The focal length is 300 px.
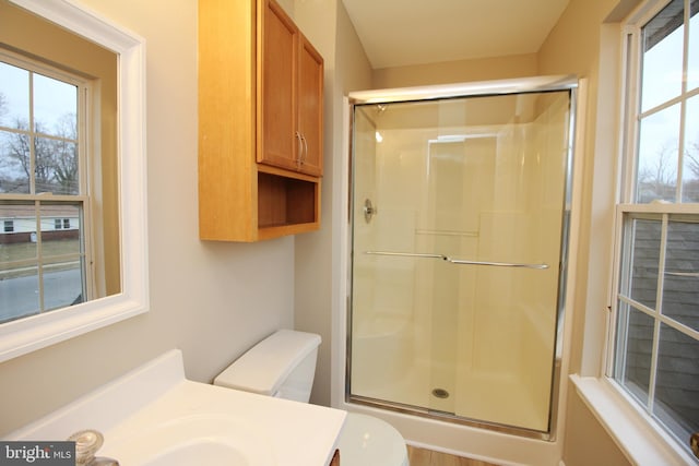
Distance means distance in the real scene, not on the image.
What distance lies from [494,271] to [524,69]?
1528 mm

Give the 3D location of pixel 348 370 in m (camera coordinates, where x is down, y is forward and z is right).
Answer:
(0.88, 1.95, 0.00)

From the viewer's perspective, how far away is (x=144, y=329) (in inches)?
34.9

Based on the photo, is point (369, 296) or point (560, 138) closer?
point (560, 138)

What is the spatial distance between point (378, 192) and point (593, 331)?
1.42m

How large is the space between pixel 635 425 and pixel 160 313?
5.42 ft

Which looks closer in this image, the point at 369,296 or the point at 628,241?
the point at 628,241

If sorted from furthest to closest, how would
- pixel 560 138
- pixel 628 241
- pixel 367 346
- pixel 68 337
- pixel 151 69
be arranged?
pixel 367 346 > pixel 560 138 > pixel 628 241 > pixel 151 69 > pixel 68 337

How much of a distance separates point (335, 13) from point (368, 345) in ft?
6.67

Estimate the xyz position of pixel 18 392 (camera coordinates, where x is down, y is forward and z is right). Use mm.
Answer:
(325, 621, -676)

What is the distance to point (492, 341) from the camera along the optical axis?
2.18 m

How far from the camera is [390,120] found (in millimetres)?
2055

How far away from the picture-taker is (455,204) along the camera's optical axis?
2.18m

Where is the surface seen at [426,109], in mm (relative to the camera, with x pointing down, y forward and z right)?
(-786, 1938, 490)

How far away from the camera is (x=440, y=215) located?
7.27 ft

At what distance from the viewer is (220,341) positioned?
1.20m

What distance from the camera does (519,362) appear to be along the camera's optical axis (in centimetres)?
202

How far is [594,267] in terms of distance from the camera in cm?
136

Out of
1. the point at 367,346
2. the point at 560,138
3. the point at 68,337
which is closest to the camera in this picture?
the point at 68,337

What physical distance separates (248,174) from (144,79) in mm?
360

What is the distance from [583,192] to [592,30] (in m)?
0.73

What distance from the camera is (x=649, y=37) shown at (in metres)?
1.17
